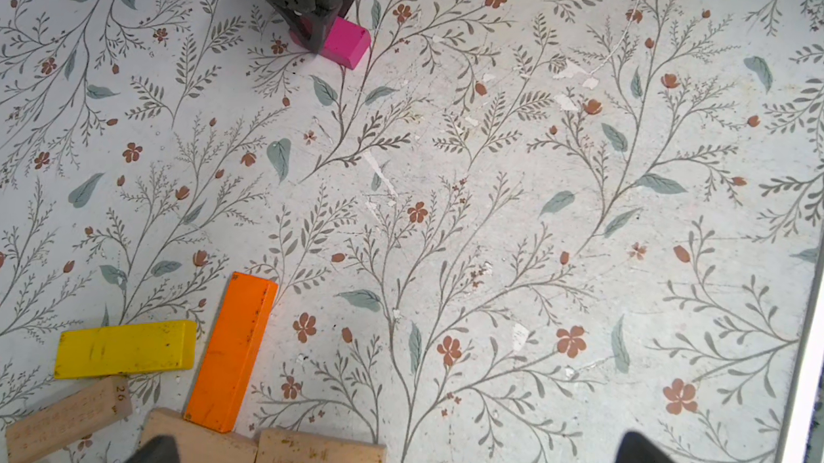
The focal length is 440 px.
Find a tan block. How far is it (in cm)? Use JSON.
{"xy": [206, 450], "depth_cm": 26.3}
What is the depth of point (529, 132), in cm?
31.3
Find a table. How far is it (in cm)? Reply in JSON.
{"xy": [581, 221], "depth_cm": 28.9}
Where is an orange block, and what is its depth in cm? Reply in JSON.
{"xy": [233, 353], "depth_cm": 27.9}
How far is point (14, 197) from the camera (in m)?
0.354
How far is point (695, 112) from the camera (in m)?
0.302
